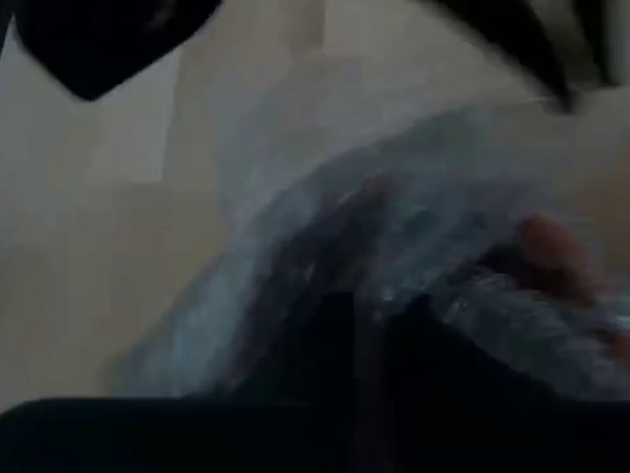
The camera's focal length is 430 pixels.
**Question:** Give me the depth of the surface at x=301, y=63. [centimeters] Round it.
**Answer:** 25 centimeters

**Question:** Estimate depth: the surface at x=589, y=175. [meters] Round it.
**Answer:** 0.21 meters

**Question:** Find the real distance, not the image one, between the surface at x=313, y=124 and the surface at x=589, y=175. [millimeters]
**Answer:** 146 millimeters

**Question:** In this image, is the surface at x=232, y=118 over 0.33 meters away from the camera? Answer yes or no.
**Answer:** No

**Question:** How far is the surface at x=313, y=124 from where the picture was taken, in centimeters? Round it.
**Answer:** 24 centimeters

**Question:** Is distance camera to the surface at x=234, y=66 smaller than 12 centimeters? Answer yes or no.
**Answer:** No

